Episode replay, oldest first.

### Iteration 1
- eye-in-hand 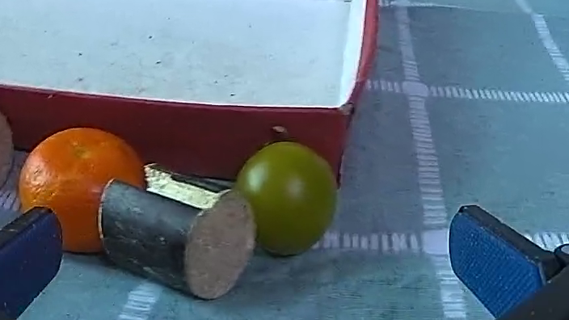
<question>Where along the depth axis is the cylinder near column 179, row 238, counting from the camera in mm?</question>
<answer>156</answer>

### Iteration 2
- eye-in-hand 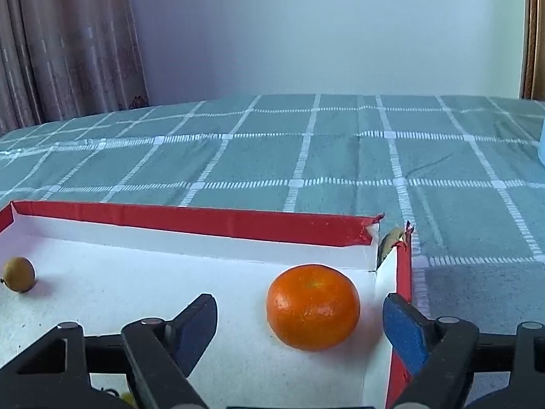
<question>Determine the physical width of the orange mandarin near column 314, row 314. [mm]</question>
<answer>44</answer>
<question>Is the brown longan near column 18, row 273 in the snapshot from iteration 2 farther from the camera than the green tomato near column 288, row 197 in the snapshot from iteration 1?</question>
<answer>Yes</answer>
